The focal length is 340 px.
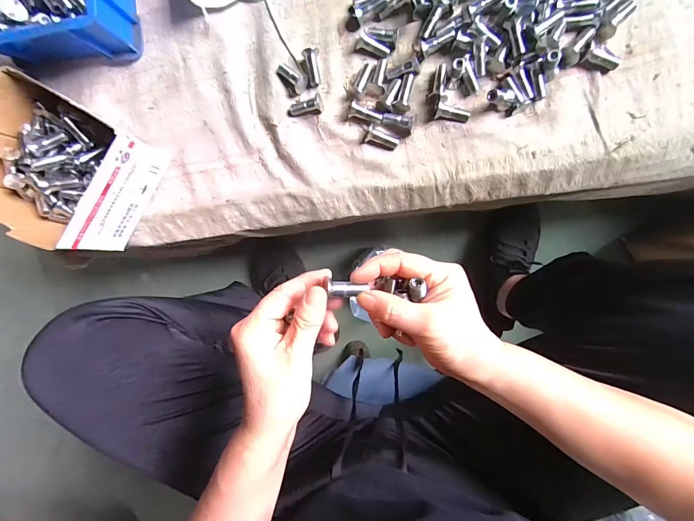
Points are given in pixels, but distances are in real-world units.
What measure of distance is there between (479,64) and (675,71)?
18.6cm

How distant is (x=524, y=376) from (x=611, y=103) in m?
0.292

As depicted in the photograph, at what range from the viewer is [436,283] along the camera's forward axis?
24.7cm

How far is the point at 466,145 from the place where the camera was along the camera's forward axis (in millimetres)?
356

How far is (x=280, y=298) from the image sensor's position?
0.836ft

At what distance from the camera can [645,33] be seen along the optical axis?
336 millimetres

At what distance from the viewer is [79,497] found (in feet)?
2.561

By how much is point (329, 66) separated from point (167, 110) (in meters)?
0.197

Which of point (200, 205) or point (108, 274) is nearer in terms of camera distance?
point (200, 205)

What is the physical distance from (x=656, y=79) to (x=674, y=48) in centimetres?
3.3

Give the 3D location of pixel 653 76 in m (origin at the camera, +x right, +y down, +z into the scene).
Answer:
(0.301, -0.180, 0.336)

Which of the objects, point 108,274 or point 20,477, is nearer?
point 108,274

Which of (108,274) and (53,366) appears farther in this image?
(108,274)

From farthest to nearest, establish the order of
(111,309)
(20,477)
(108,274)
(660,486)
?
(20,477) > (108,274) > (111,309) > (660,486)

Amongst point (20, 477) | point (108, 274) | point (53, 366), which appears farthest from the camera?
point (20, 477)

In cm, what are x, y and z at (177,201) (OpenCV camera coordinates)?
(-20.0, -6.9, 40.5)

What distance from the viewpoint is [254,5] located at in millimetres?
392

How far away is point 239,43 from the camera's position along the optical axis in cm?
39.3

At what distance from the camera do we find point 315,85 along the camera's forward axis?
0.376m

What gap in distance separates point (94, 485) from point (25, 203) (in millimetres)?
734

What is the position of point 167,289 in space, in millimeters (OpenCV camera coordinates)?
(-395, 64, 753)

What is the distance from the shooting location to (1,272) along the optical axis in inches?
33.10

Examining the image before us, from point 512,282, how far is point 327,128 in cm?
35.9
